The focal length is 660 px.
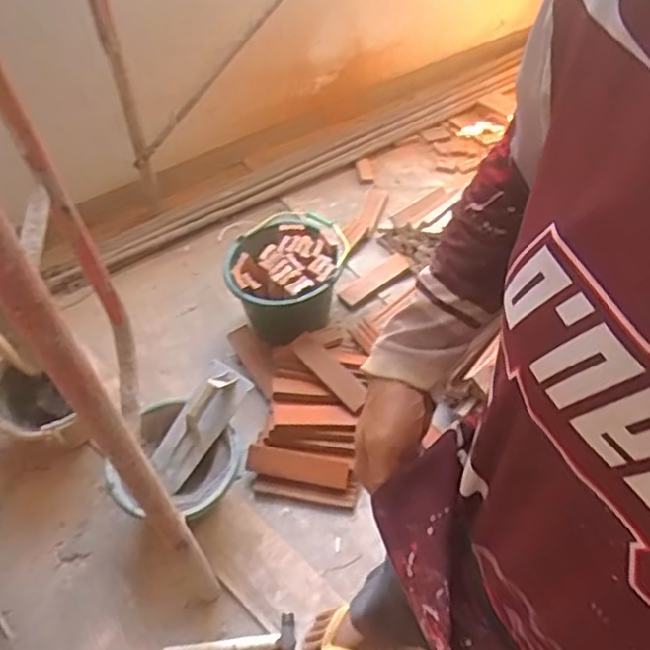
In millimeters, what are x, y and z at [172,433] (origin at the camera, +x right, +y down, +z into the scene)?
(-324, 230, 1398)

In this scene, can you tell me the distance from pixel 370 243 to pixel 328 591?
1009 millimetres

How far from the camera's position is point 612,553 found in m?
0.271

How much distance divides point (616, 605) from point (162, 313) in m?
1.631

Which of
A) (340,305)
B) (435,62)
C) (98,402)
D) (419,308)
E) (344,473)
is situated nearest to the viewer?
(419,308)

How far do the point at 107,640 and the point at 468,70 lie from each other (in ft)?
7.132

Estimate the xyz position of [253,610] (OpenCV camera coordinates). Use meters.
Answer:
(-0.143, 0.570, 1.311)

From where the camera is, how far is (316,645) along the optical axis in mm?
1248

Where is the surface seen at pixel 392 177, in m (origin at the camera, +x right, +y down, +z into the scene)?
(0.223, -0.487, 2.169)

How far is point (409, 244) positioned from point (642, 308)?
1.700m

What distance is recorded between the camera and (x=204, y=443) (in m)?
1.385

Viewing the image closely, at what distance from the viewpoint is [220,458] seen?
1.364 metres

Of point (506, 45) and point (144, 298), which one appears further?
point (506, 45)

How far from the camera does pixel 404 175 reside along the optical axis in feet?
7.123

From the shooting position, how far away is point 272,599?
1329 millimetres

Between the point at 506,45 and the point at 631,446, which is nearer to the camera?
the point at 631,446

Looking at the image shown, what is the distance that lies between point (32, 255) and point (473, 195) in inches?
17.09

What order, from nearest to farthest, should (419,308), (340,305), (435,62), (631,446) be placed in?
(631,446) < (419,308) < (340,305) < (435,62)

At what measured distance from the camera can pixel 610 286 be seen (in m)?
0.237

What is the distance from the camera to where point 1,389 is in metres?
1.461

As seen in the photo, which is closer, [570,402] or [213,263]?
[570,402]

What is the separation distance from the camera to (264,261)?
1.622 metres

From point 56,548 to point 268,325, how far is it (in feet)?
2.301
